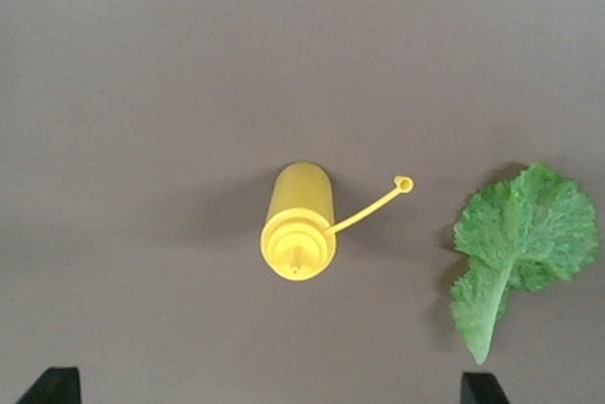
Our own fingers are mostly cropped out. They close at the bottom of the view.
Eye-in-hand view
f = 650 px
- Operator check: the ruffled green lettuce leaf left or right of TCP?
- Easy: right.
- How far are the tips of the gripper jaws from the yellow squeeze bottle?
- The yellow squeeze bottle is 0.238 m away.
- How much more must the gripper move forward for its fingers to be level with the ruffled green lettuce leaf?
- 0.368 m forward.
